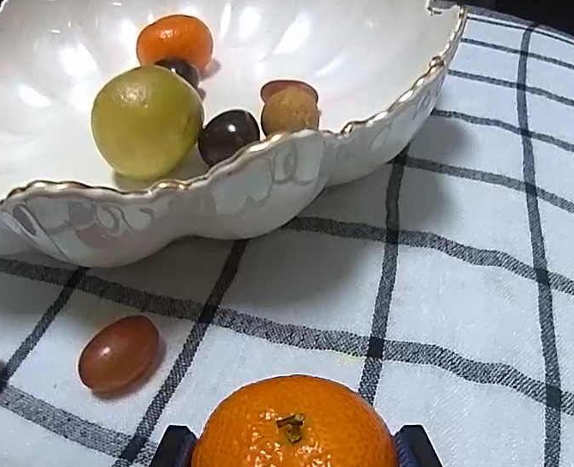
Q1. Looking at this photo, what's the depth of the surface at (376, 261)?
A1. 0.191 meters

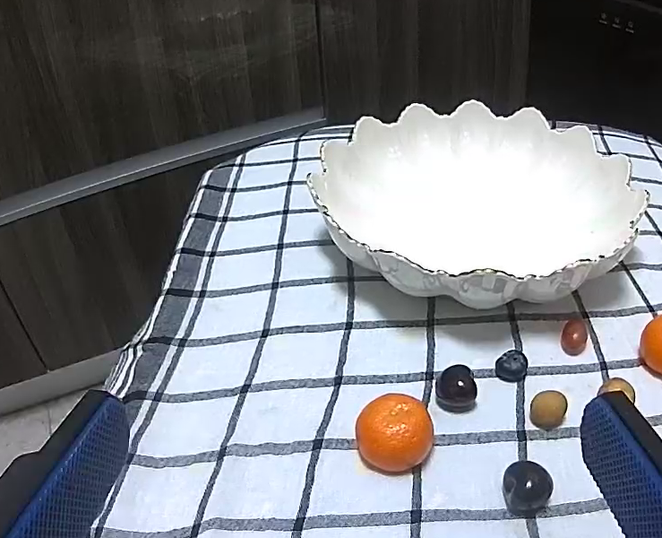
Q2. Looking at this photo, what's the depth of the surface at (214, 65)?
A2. 0.742 meters

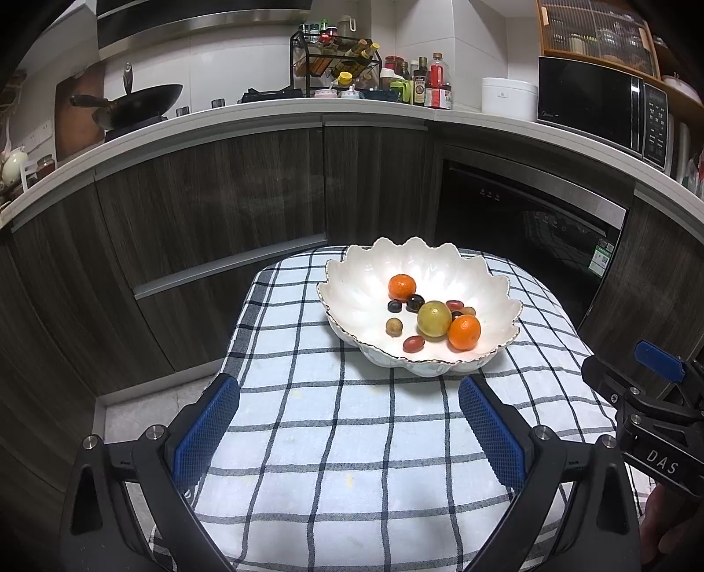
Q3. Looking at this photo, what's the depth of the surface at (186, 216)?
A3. 0.543 meters

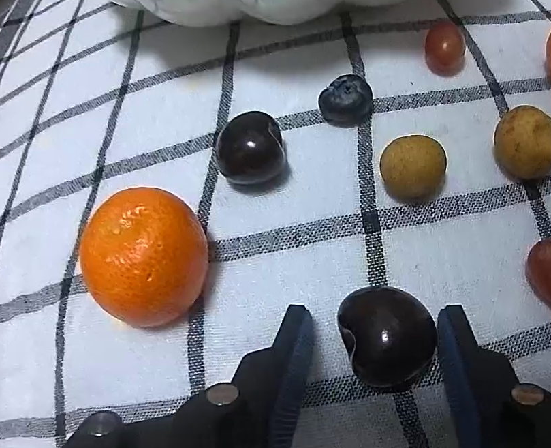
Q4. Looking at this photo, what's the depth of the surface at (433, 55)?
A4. 0.163 meters

